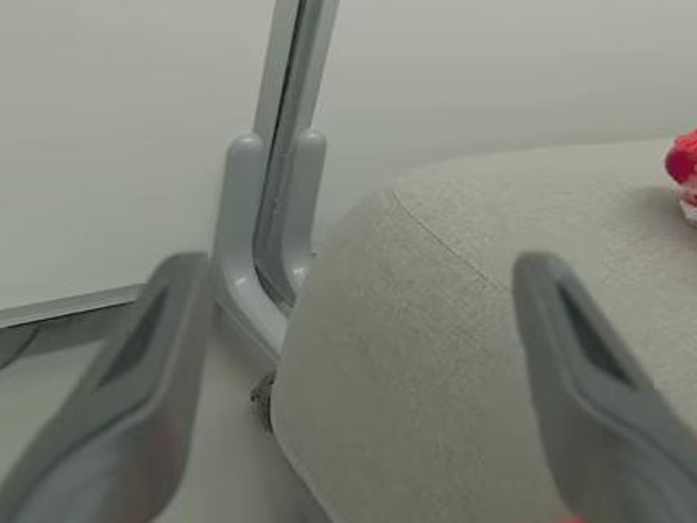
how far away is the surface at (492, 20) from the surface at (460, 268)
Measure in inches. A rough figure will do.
My estimate is 20 inches.

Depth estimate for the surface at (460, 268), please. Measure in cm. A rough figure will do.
The depth is 48 centimetres.

